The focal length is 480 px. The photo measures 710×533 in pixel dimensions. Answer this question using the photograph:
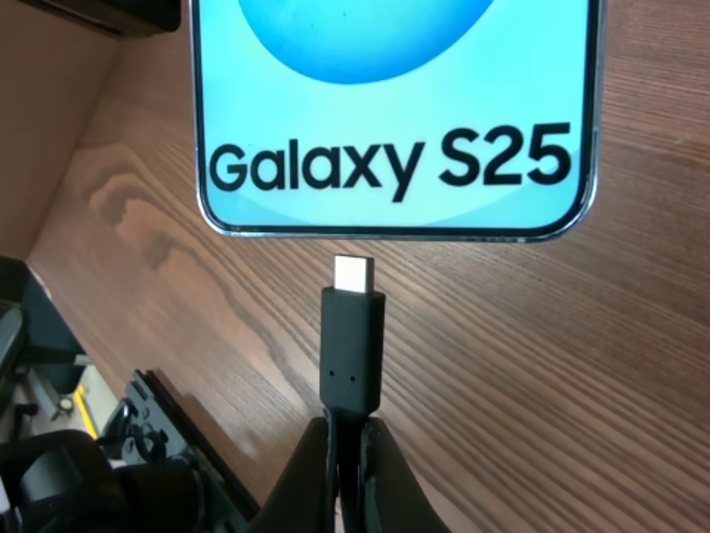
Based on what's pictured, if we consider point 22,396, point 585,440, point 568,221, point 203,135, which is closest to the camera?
point 568,221

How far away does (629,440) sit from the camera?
252 millimetres

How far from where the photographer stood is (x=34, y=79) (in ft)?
2.080

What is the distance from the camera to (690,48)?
27.7 cm

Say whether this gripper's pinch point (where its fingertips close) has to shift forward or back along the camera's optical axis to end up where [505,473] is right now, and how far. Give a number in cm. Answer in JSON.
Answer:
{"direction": "forward", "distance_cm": 18.8}

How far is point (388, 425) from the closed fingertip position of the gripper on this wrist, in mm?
248

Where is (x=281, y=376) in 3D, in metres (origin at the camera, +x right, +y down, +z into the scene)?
(-0.060, 0.090, 0.393)

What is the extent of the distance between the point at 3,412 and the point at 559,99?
2.848 meters

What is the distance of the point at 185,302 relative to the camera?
48.6 cm

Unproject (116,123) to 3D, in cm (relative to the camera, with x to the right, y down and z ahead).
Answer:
(-33.3, -19.9, 65.9)

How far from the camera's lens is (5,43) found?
596 mm

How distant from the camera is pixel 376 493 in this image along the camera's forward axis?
64 millimetres

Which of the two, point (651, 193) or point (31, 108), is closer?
point (651, 193)

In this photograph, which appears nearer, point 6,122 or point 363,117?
point 363,117

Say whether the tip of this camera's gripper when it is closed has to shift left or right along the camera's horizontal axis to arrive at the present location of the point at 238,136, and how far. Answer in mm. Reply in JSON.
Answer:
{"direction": "left", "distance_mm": 20}

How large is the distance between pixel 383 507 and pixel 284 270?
36.4cm

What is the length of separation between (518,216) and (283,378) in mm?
347

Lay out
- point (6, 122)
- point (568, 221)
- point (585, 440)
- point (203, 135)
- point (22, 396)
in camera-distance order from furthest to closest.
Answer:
point (22, 396)
point (6, 122)
point (585, 440)
point (203, 135)
point (568, 221)

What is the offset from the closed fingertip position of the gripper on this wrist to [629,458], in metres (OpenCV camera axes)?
(0.145, 0.065, 0.155)

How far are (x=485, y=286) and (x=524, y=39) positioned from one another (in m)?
0.258

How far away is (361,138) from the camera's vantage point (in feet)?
0.257

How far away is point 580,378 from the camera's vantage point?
27.1 centimetres

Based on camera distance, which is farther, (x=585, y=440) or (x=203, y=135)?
(x=585, y=440)

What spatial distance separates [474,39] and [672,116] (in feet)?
0.878

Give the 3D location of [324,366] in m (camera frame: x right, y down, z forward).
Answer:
(-0.006, 0.020, 0.097)

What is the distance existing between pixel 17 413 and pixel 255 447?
2419 mm

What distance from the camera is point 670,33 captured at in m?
0.285
